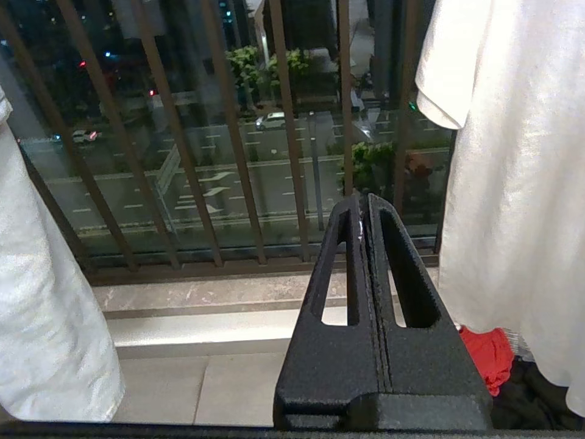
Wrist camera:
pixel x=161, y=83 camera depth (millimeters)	896
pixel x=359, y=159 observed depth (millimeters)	995
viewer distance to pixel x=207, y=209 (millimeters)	1116
